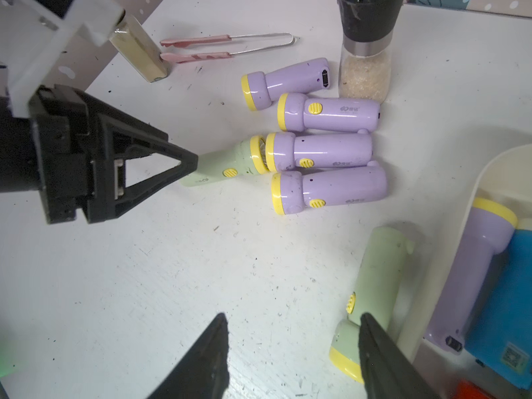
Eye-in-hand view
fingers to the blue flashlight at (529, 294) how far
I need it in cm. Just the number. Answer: 19.6
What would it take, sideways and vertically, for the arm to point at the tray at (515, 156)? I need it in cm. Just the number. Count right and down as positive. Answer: [17.5, -3.6]
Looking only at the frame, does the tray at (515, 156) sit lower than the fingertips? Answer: no
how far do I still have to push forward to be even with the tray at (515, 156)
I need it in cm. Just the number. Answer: 11.1
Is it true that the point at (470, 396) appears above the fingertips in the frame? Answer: no
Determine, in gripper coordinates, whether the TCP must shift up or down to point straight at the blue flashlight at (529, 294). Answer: down
